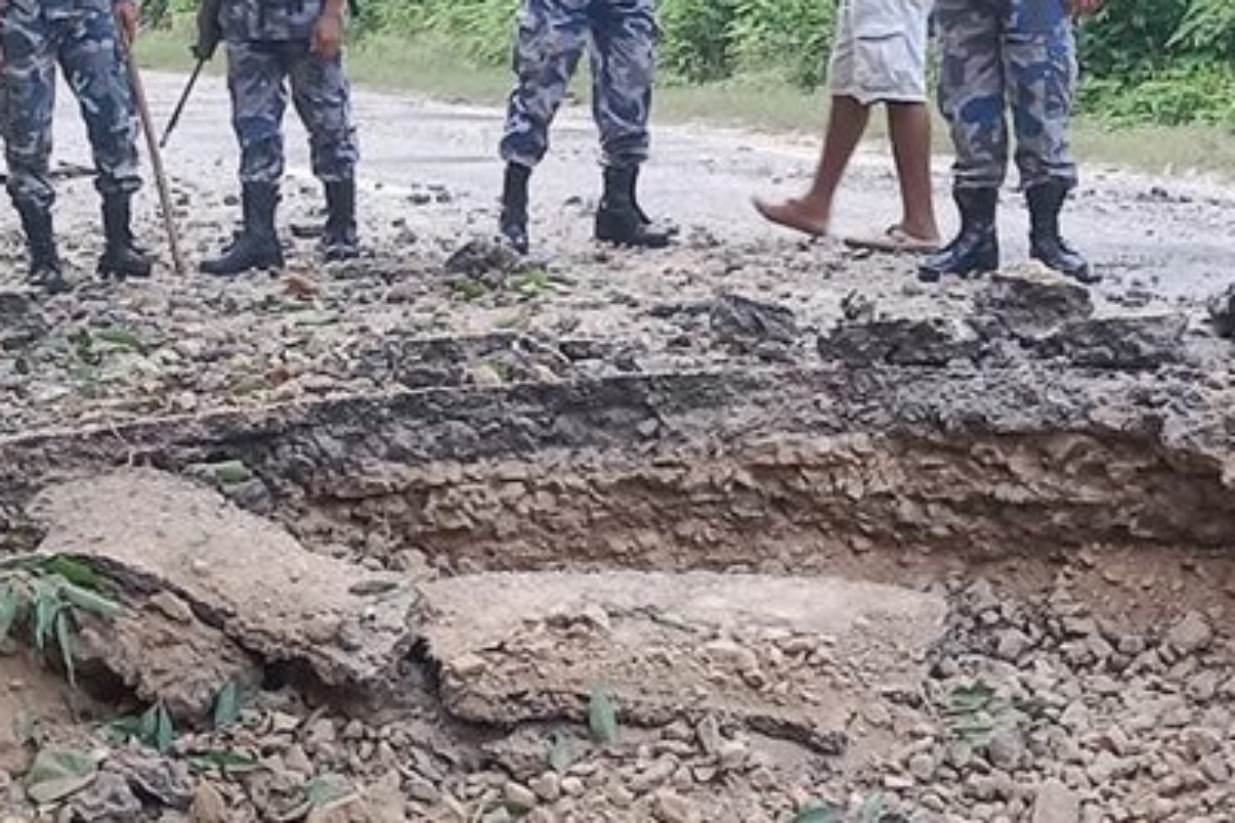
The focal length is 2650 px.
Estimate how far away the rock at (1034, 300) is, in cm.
661.3
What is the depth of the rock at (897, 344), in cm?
624.6
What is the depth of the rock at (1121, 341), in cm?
637.9
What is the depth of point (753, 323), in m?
6.520
